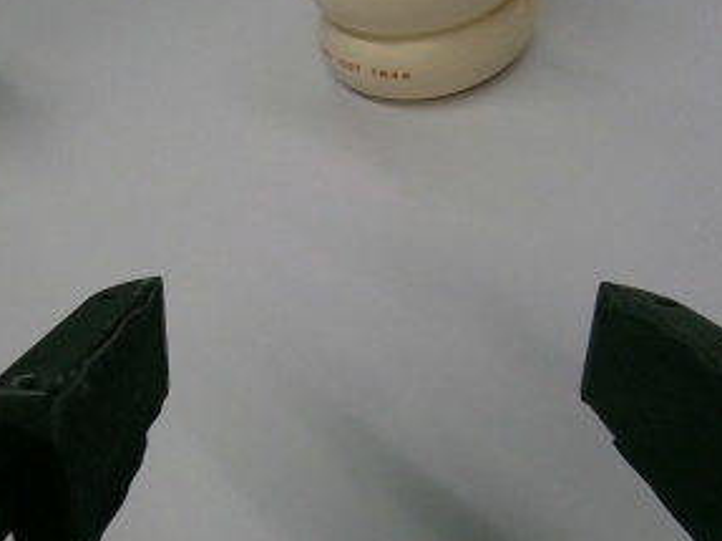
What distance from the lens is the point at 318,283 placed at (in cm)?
20.3

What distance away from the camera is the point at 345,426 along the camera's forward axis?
16.8 cm

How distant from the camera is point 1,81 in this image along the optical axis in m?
0.35

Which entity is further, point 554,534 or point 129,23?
point 129,23

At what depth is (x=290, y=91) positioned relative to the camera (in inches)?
11.01

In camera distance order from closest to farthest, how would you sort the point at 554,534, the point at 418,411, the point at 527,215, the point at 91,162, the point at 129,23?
the point at 554,534
the point at 418,411
the point at 527,215
the point at 91,162
the point at 129,23

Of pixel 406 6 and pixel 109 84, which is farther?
pixel 109 84

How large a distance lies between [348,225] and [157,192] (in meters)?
0.10

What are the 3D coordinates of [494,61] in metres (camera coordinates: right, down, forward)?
(0.057, -0.089, 0.238)

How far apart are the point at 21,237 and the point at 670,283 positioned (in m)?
0.27

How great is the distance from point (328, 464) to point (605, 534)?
7.4 centimetres

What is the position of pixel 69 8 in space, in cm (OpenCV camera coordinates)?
(-22.5, -20.2, 40.3)

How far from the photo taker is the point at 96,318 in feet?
0.25

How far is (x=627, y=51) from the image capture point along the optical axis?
9.83 inches

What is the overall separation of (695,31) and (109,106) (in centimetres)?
29.8

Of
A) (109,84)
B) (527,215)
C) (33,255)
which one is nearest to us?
(527,215)

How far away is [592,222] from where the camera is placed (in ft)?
0.65

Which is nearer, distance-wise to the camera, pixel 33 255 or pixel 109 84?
pixel 33 255

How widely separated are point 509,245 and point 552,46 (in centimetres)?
12.1

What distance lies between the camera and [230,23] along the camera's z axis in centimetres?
33.8

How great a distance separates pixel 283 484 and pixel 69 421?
0.11 metres

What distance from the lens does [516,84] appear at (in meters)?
0.25

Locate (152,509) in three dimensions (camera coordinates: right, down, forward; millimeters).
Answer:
(-64, 73, 162)
